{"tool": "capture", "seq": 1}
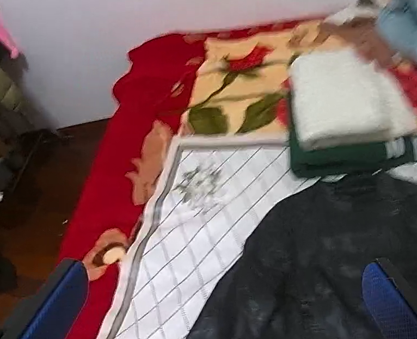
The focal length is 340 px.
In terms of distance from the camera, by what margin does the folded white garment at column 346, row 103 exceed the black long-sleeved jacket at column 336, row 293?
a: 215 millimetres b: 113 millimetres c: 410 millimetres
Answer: b
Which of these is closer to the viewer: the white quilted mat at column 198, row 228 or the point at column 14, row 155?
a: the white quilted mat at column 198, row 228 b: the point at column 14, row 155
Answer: a
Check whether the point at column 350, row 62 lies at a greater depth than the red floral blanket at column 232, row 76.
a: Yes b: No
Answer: b
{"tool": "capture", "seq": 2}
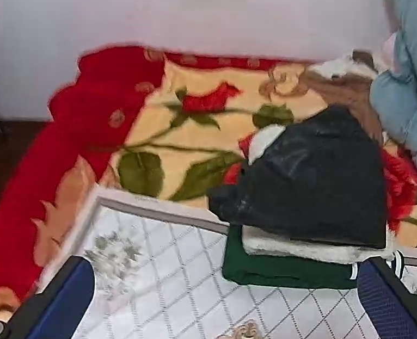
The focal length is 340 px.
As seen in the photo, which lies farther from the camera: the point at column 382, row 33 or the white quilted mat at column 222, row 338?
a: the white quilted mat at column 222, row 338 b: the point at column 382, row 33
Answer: b
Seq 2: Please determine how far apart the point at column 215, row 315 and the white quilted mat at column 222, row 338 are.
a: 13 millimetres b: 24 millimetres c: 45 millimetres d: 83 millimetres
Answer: c
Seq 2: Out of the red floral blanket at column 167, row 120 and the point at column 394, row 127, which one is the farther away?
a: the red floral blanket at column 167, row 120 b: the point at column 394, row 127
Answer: a
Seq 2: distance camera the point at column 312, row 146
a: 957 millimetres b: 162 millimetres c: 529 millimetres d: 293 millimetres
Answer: c
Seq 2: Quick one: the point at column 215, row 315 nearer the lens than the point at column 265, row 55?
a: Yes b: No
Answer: a
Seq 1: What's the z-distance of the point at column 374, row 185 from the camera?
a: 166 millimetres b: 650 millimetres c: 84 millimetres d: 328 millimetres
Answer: b
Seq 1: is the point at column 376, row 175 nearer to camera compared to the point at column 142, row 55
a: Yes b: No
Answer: a
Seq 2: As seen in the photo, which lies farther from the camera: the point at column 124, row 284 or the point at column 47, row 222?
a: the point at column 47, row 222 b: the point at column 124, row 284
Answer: a
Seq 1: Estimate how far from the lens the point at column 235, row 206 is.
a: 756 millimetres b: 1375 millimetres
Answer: a
